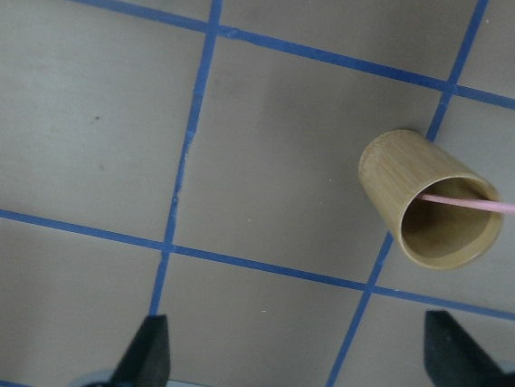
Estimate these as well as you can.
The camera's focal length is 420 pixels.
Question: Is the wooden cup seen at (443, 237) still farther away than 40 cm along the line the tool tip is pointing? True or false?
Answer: False.

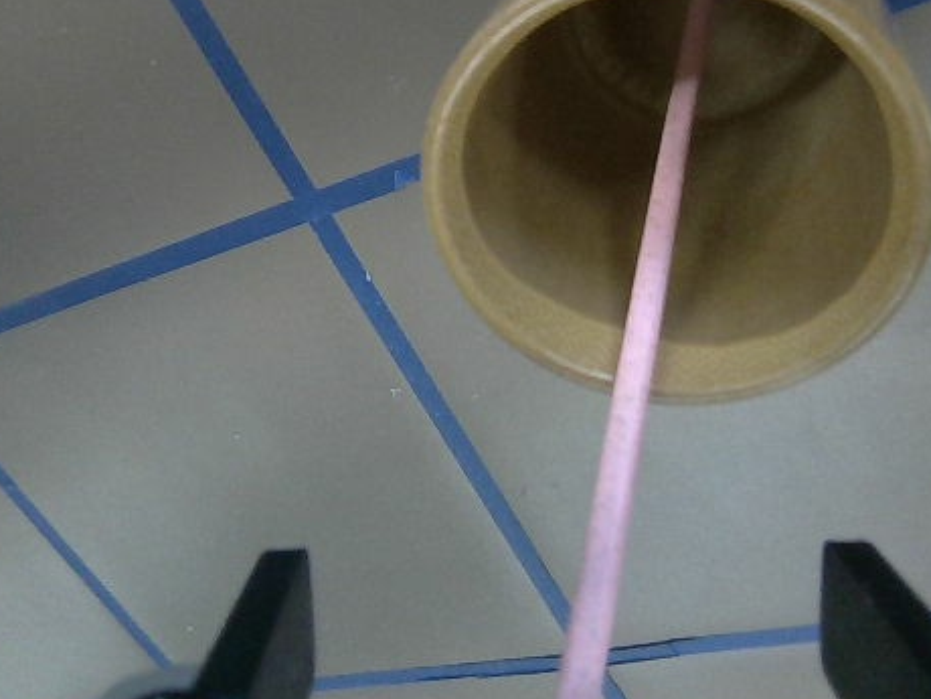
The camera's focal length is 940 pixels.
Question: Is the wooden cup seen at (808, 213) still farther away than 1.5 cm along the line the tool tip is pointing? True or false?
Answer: True.

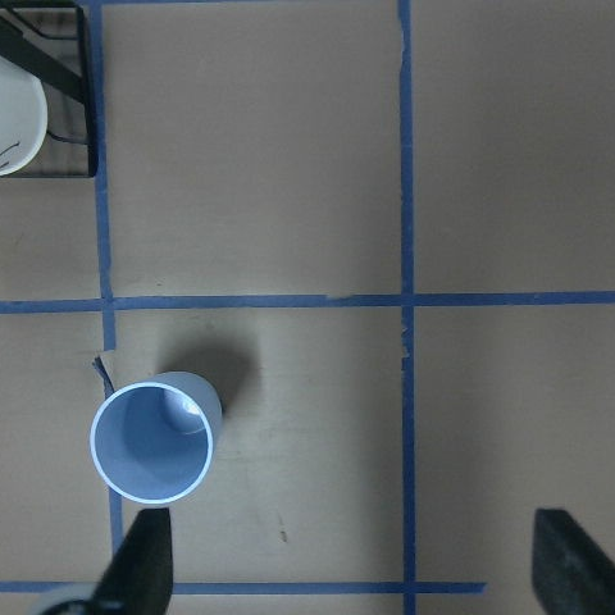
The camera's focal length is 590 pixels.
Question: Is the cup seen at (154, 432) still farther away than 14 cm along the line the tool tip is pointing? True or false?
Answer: True.

